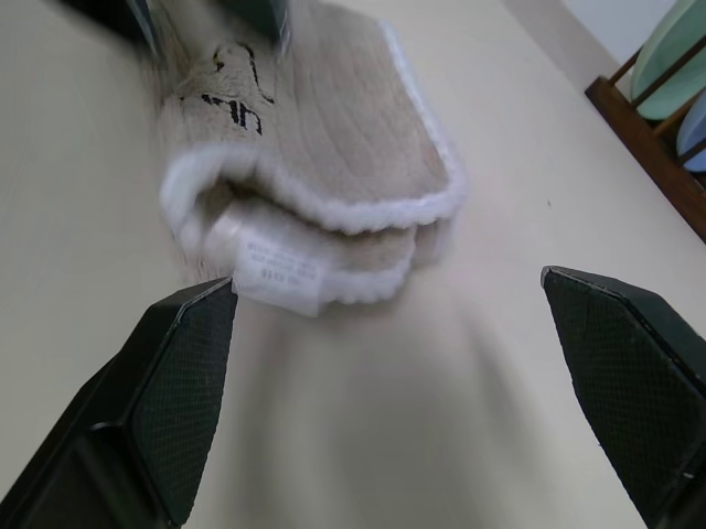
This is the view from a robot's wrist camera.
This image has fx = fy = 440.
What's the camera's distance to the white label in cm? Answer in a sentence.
The depth of the white label is 13.0 centimeters.
